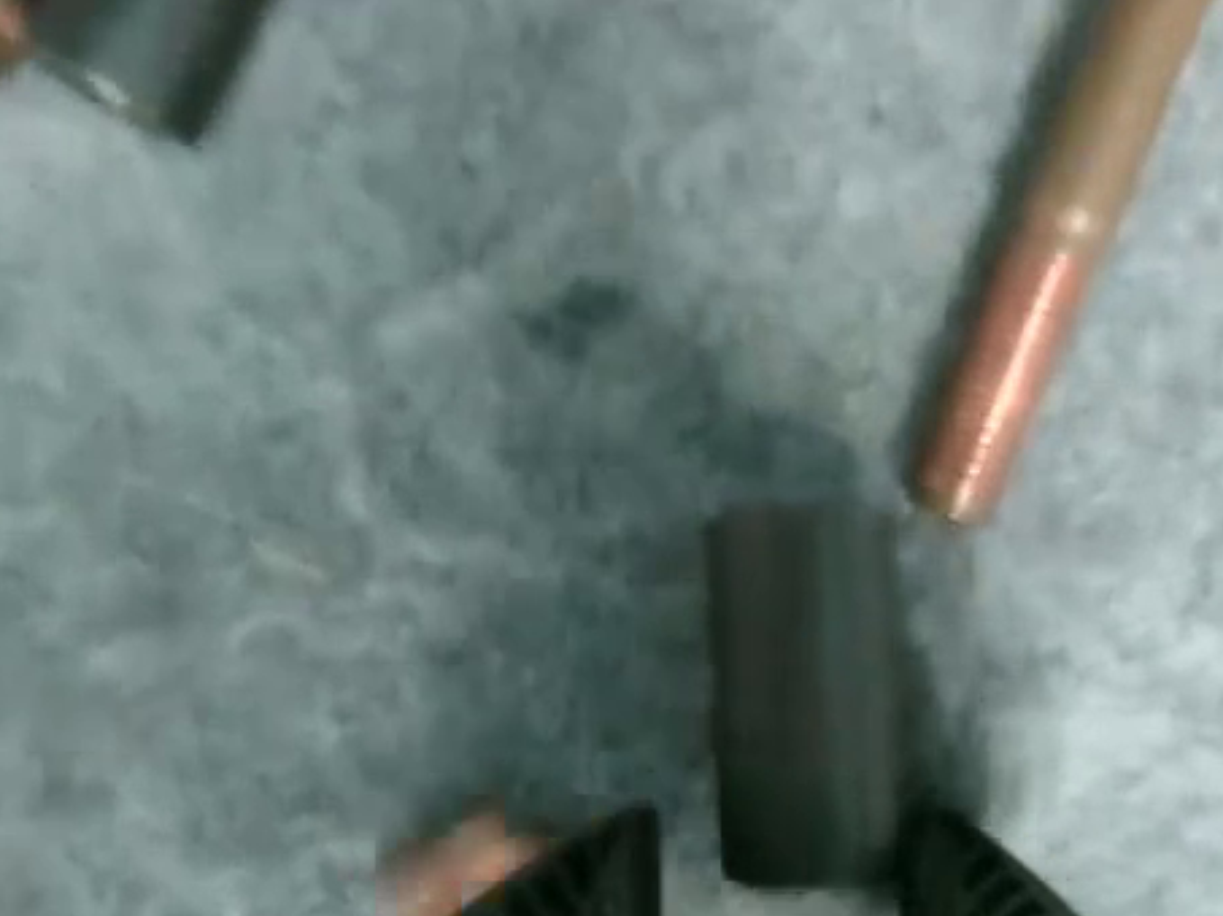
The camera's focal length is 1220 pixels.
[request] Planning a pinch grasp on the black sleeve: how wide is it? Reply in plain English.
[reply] I'd estimate 0.020 metres.
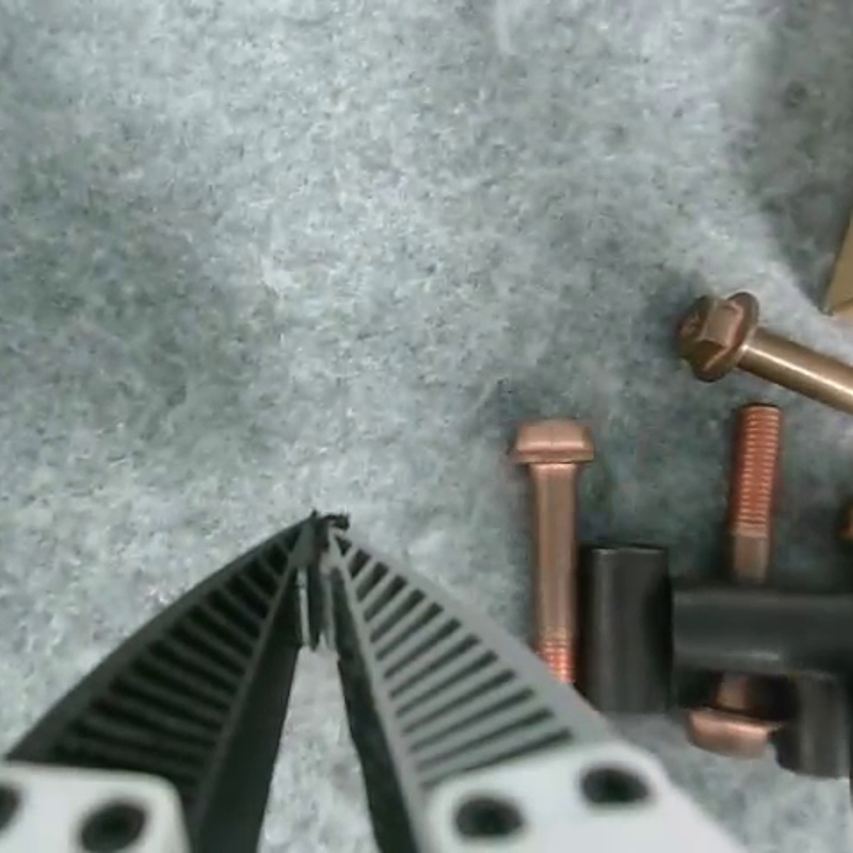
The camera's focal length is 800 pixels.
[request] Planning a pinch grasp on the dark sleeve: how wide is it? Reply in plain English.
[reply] I'd estimate 0.019 metres.
